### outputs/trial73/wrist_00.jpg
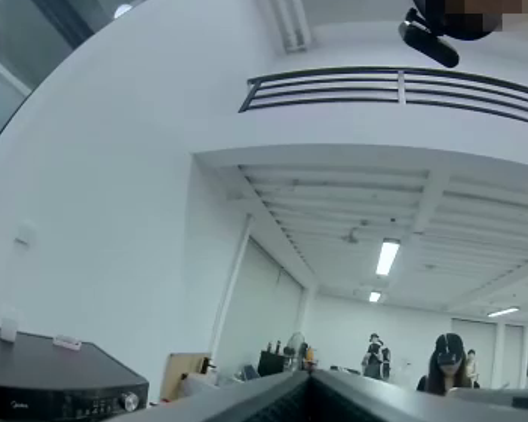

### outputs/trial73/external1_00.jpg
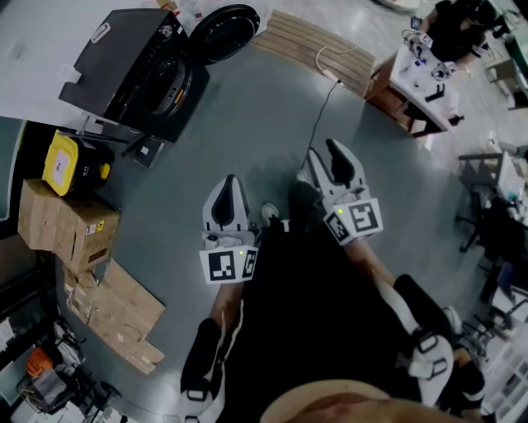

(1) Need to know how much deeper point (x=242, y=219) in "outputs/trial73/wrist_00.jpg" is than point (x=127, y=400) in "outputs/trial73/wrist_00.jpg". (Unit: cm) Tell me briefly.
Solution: Roughly 215 cm.
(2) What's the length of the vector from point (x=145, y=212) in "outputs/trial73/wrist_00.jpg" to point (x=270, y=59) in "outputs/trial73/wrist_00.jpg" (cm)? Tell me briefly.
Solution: Just about 261 cm.
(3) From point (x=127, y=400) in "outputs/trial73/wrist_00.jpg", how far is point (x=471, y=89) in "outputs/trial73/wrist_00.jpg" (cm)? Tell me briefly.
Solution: Around 290 cm, point to point.
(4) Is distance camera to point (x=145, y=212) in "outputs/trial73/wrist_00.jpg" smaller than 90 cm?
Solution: No.
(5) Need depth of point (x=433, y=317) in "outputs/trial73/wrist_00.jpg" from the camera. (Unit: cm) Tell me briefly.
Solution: Looks like 464 cm.
